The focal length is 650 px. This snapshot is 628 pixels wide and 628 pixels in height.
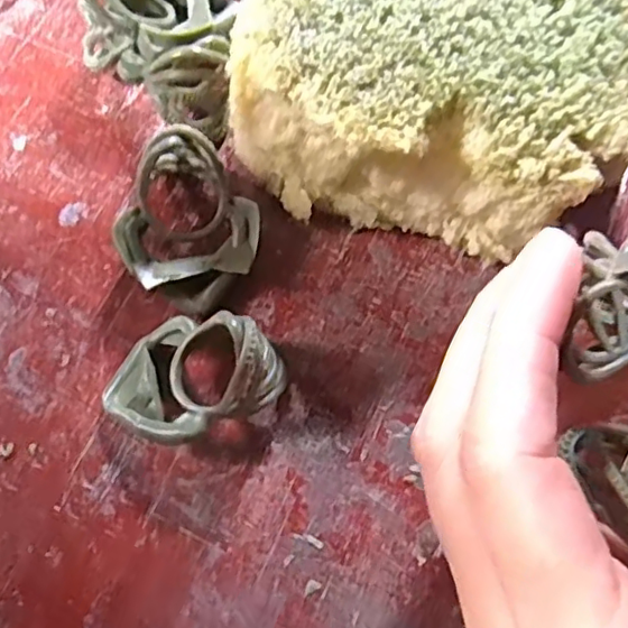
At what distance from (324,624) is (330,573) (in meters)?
0.01

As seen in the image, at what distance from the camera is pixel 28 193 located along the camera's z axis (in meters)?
0.17

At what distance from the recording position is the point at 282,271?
6.83 inches

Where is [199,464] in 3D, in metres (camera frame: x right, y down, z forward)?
(-0.028, 0.037, 0.157)

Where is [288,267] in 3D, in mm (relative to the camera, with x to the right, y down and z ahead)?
(-7, -12, 174)

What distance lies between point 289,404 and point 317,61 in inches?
3.18

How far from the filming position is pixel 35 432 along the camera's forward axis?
15.7 cm

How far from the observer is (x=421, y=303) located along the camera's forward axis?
173 mm

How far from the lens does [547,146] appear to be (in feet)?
0.47

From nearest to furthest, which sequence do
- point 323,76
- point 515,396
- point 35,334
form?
1. point 515,396
2. point 323,76
3. point 35,334

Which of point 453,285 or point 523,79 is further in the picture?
point 453,285

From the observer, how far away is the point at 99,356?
0.16 meters

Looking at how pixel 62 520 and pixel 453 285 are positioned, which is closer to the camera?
pixel 62 520

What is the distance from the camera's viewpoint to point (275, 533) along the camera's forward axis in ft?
0.50

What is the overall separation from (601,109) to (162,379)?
0.381 ft

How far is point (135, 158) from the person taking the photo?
0.593ft

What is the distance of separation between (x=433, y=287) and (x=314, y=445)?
5.3 cm

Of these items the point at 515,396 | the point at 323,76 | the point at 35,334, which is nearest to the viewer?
the point at 515,396

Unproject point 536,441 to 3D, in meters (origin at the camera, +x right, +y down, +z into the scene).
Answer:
(0.036, 0.020, 0.104)

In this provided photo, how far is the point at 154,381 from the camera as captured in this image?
15.3 centimetres

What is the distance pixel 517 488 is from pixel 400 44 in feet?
0.32

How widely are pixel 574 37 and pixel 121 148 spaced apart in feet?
0.39
